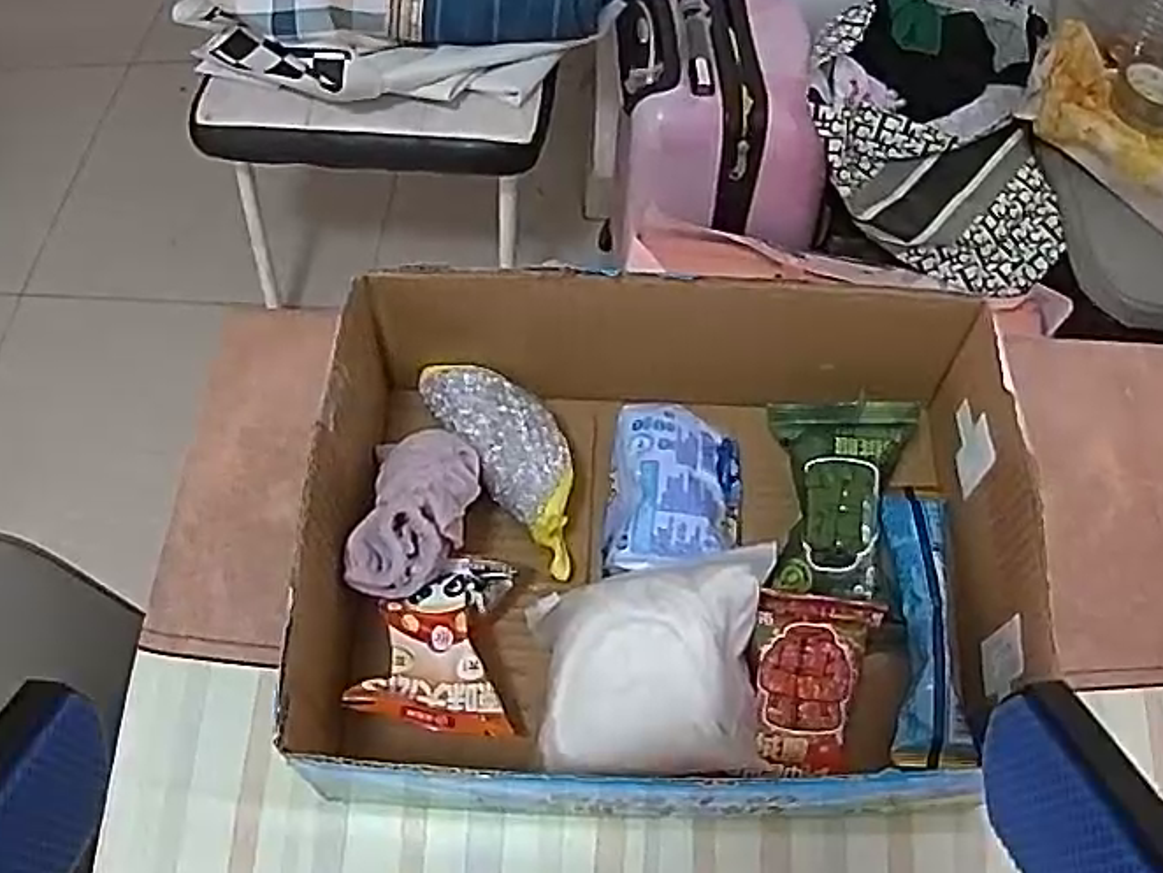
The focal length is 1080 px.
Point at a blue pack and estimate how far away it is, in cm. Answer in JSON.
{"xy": [670, 505], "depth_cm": 55.4}
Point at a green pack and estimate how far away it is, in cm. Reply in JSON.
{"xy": [837, 490], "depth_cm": 54.5}
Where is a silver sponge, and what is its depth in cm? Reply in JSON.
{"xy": [499, 424], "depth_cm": 58.2}
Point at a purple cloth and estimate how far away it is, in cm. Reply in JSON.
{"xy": [408, 519], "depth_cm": 51.4}
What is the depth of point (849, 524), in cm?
53.7
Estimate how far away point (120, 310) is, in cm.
163.8
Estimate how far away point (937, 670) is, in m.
0.495
